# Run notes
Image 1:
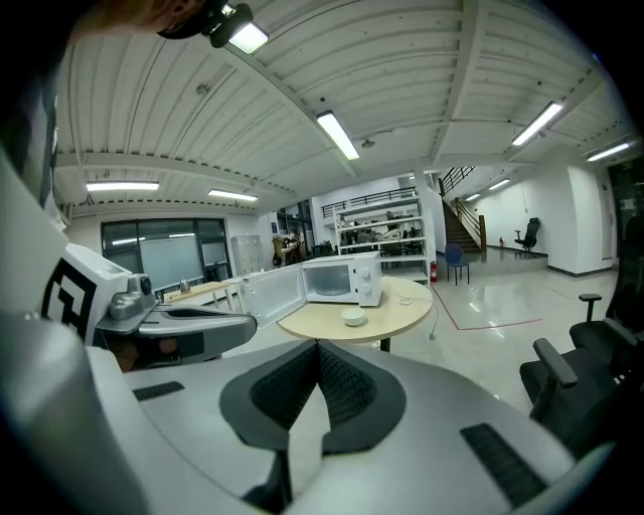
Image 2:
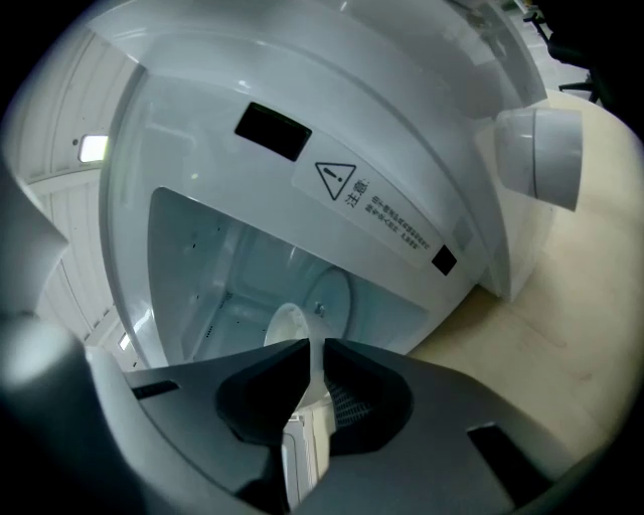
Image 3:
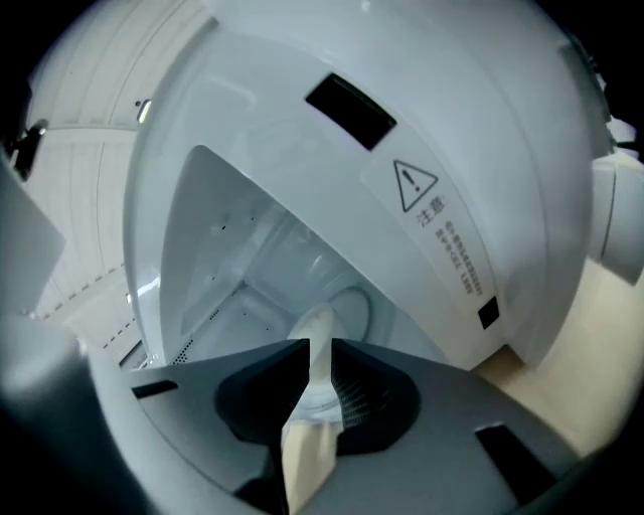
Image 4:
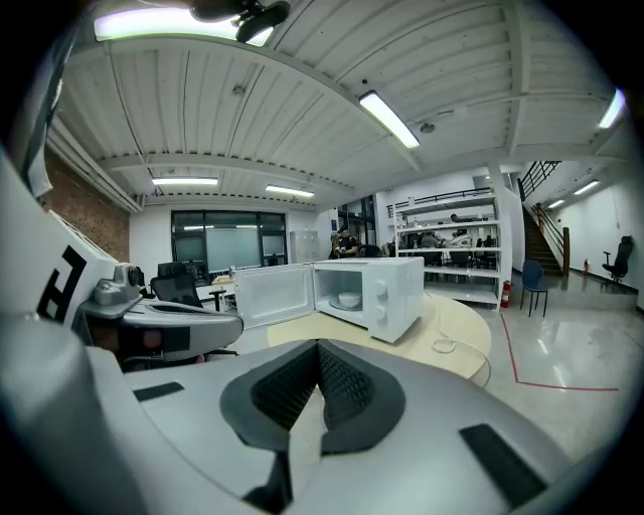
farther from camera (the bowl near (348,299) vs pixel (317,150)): pixel (317,150)
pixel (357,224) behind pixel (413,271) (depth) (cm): 541
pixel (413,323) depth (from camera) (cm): 53
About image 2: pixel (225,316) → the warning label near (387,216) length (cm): 38
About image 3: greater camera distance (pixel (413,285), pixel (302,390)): pixel (302,390)
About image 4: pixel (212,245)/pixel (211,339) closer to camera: pixel (211,339)
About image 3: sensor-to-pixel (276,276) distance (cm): 36
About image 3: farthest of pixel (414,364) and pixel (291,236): pixel (291,236)
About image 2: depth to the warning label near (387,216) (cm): 6
